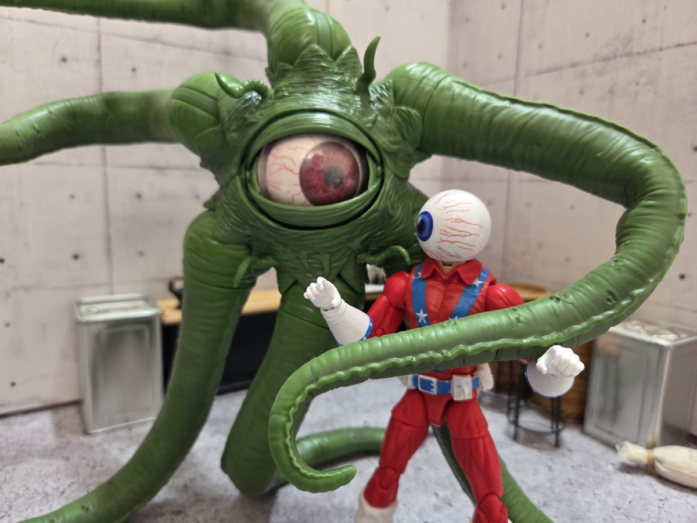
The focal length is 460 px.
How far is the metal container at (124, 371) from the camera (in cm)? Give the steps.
Edge pixels: (116, 294), (125, 425)
Real span ≈ 8.9 cm
Apparent span = √((125 − 116)² + (425 − 294)²) = 131 px
Depth = focal length × real span ÷ apparent span = 460 × 8.9 ÷ 131 = 31.3 cm
